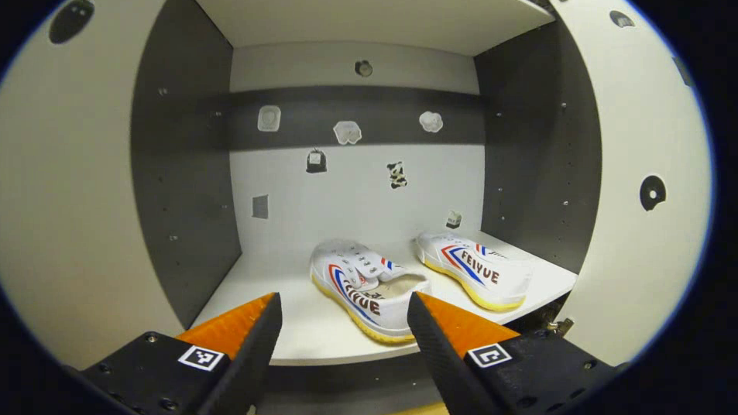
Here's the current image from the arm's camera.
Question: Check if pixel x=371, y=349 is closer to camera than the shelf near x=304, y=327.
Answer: Yes

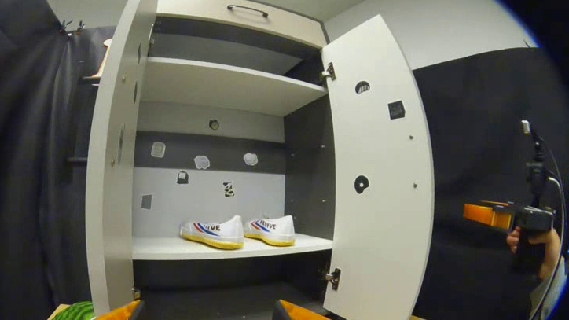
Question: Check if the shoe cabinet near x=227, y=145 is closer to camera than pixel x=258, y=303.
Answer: No

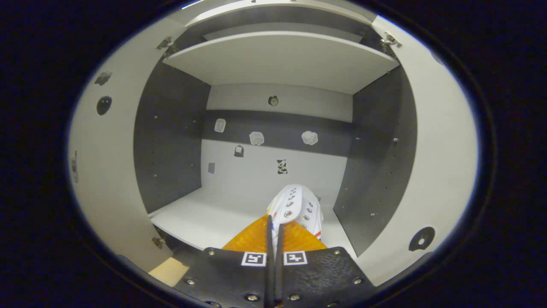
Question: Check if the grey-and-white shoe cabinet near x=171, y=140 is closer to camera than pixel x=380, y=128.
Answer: No

